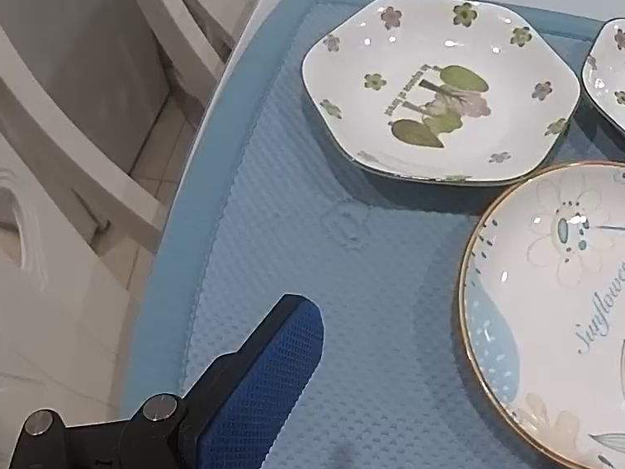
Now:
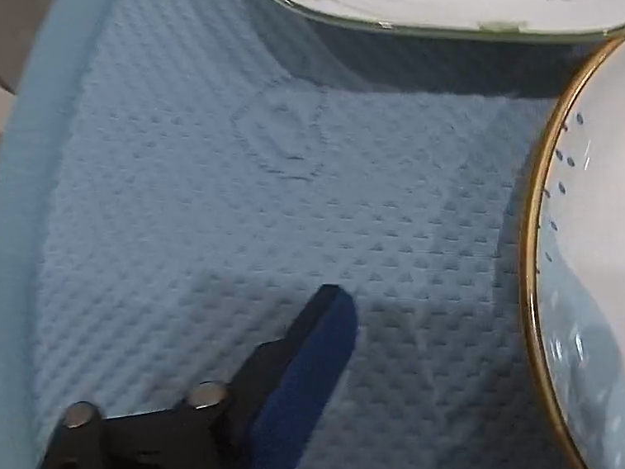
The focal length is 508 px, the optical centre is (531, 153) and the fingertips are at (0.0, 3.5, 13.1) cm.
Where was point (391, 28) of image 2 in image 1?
[404, 177]
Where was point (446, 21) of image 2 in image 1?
[431, 175]
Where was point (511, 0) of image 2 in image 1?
[470, 163]
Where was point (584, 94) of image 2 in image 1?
[495, 214]
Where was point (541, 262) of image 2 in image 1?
[467, 296]
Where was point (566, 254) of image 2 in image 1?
[484, 291]
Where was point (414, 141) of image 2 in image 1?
[415, 235]
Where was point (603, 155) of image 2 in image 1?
[509, 245]
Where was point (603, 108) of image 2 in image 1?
[509, 221]
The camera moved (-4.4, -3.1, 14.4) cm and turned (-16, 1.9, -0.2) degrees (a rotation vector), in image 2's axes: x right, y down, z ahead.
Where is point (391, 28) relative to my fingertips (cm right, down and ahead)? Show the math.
Same point in image 1: (404, 177)
Lens distortion: small
Corrected for the turn = (404, 177) rotated by (16, -1.9, 0.2) degrees = (382, 32)
Parallax in x = 382 - 391 = -9 px, too small to triangulate
Depth ≈ 12.9 cm
Right of the camera ≈ -3.7 cm
Down from the camera ≈ -3.3 cm
From the fingertips = (right, down, depth) - fingertips = (-3.7, -3.3, 12.9) - (0.0, 3.5, 13.1) = (-3.7, -6.8, -0.2) cm
Would closing now pinch that exact spot? no
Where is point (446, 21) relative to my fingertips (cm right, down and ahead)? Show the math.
Same point in image 1: (431, 175)
Lens distortion: small
Corrected for the turn = (431, 175) rotated by (16, -1.9, 0.2) degrees = (410, 30)
Parallax in x = 410 - 446 = -36 px
Pixels from centre = 410 - 531 = -121 px
Depth = (focal length * move right - pixels from centre * move ahead) / parallax = (508 * (-4.4) - (-121) * 14.4) / (-36) = (-2235.2 - (-1742.4)) / (-36) = -492.8 / (-36) = 13.7 cm
Right of the camera = (x - centre x) * depth / focal length = (446 - 531) * 13.7 / 508 = -2.3 cm
Down from the camera = (y - centre y) * depth / focal length = (21 - 153) * 13.7 / 508 = -3.6 cm
From the fingertips = (right, down, depth) - fingertips = (-2.3, -3.6, 13.7) - (0.0, 3.5, 13.1) = (-2.3, -7.1, 0.6) cm
Would closing now pinch that exact spot? no
